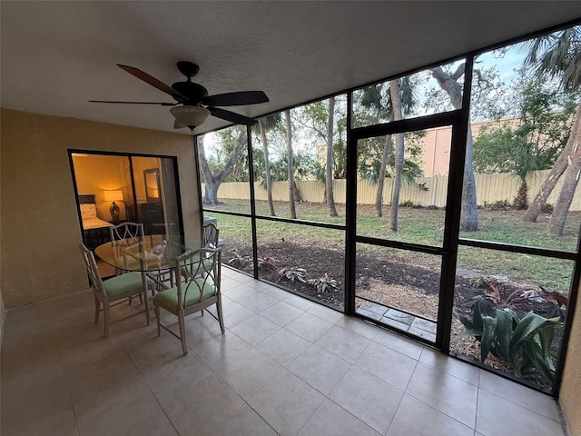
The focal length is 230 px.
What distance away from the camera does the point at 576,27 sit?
4.61ft

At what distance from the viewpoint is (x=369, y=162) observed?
7.57 feet

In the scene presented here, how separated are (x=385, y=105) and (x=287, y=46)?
110 cm

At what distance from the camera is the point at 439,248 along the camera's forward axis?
1949mm

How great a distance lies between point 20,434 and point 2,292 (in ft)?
7.33

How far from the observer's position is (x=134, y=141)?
140 inches

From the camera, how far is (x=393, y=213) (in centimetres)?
221

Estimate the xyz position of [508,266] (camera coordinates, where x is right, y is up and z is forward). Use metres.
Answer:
(1.67, -0.37, 1.78)

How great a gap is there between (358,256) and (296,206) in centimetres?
134

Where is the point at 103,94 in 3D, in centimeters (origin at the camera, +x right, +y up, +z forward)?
(-181, 120, 227)

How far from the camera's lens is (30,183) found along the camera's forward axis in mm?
2814

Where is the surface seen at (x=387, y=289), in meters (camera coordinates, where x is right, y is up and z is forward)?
(1.07, -0.79, 2.57)

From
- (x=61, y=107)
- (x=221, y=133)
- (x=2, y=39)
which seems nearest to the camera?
(x=2, y=39)

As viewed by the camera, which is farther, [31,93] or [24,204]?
[24,204]

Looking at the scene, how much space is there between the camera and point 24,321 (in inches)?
99.6

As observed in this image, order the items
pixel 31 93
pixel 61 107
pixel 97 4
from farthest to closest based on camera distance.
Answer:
1. pixel 61 107
2. pixel 31 93
3. pixel 97 4

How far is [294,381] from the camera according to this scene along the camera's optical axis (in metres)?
1.71

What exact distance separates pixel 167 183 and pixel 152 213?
630 millimetres

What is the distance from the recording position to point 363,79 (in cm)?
210

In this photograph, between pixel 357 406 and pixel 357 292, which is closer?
pixel 357 406

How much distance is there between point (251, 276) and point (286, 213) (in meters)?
1.14

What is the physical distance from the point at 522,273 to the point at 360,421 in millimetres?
1584

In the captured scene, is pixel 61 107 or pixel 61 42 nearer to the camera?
pixel 61 42
